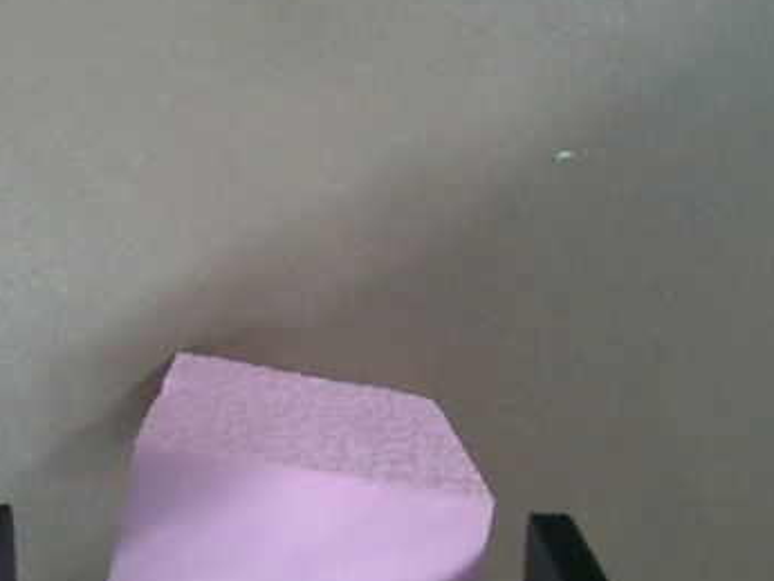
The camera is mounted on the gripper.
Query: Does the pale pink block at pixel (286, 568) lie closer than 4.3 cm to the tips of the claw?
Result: Yes
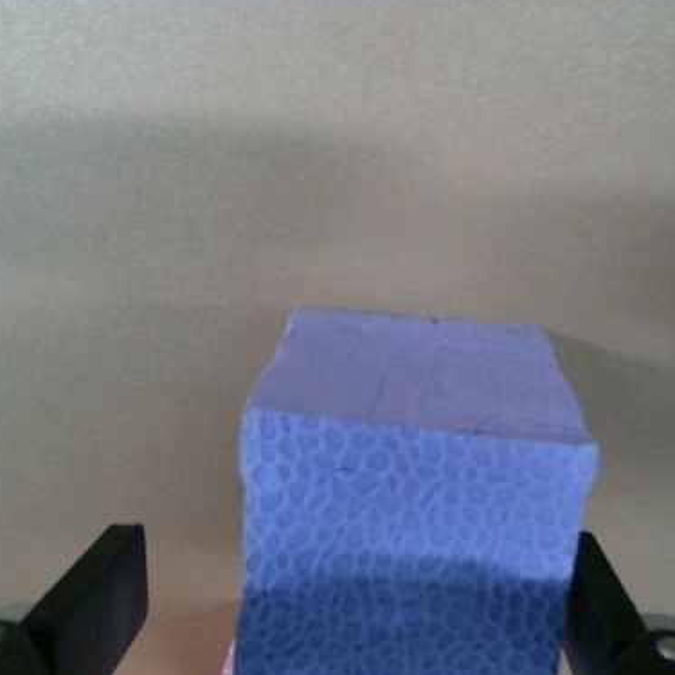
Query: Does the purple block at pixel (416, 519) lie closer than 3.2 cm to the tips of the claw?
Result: No
